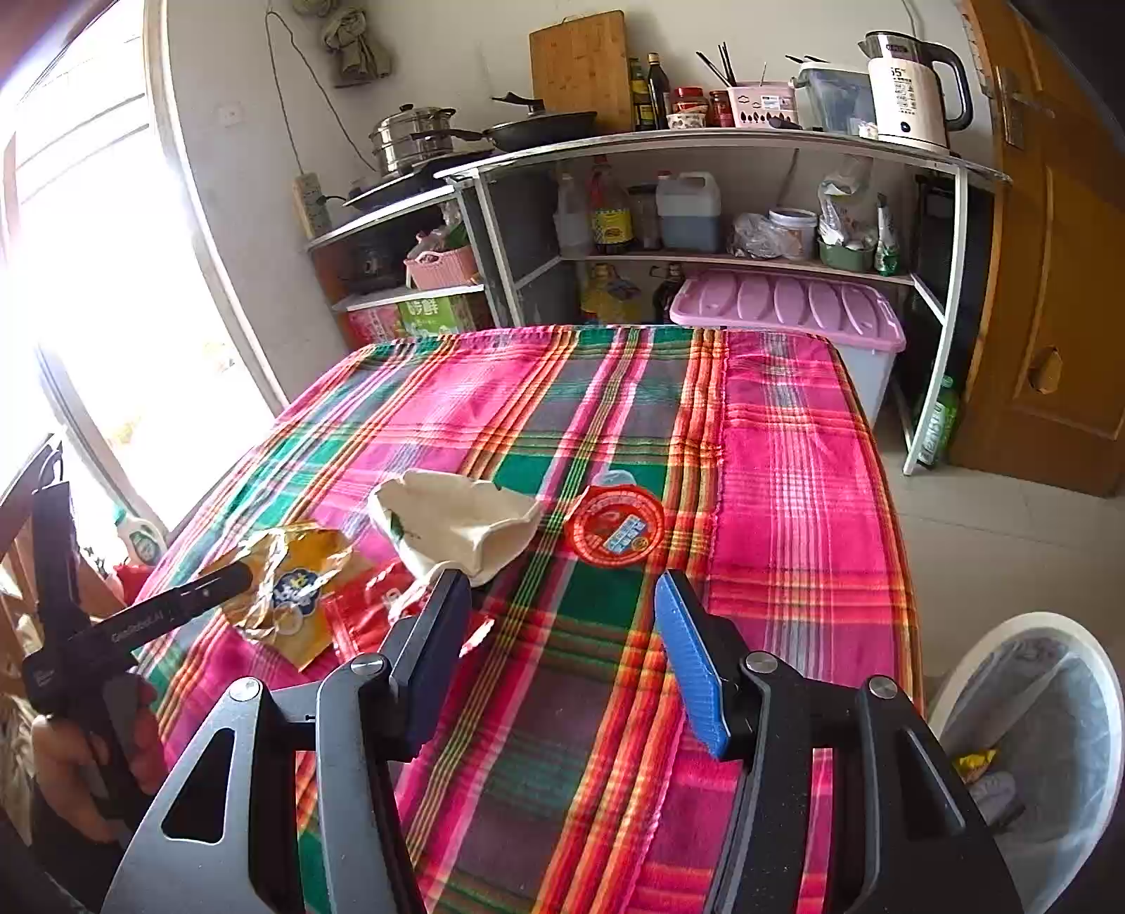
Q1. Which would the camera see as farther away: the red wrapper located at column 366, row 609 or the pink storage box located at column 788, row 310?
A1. The pink storage box is the more distant one.

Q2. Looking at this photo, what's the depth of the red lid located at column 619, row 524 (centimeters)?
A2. 20.2 cm from the camera.

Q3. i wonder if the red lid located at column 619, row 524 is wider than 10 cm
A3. No

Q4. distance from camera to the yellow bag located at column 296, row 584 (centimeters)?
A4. Close to 22.5 cm.

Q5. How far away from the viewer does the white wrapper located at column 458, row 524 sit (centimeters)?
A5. Maybe 22.9 cm.

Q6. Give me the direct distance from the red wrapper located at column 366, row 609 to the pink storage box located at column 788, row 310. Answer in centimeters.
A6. I'd say 95.7 cm.

